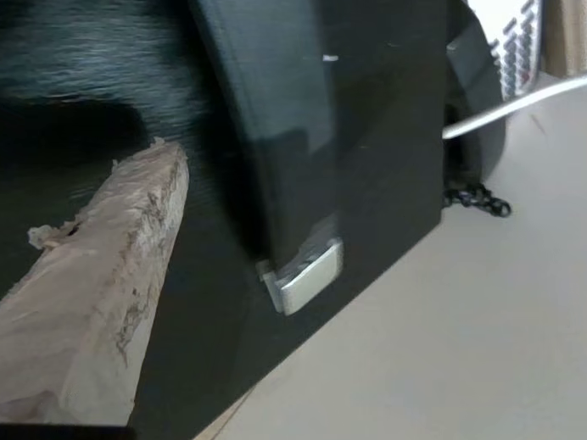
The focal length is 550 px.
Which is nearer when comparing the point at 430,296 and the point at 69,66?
the point at 69,66

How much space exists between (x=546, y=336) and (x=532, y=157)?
16.8 cm

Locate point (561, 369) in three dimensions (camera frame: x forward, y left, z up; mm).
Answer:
(406, -209, -117)

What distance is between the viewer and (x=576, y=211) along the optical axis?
1.476 ft

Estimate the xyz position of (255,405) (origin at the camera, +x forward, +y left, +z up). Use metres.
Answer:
(0.517, 0.034, -0.173)

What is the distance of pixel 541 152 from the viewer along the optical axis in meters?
0.49

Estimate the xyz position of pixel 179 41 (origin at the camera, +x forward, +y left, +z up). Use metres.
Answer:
(0.125, 0.026, 0.040)

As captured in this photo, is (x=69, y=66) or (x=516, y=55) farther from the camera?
(x=516, y=55)

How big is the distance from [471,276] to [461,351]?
0.216 ft

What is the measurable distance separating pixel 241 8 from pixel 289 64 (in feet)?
0.07

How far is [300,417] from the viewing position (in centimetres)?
49.2

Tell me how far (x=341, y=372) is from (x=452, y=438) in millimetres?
112

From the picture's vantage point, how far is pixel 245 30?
0.12 m

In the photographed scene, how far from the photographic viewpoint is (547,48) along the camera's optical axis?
1.591 ft

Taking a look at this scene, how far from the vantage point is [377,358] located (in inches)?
18.89

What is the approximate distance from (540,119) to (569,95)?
0.04 metres

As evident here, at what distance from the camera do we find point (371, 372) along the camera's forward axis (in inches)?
18.80

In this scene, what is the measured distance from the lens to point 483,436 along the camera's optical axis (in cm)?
41.5

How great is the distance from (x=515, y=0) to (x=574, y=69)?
0.467 ft

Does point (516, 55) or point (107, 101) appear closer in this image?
point (107, 101)

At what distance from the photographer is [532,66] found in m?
0.49
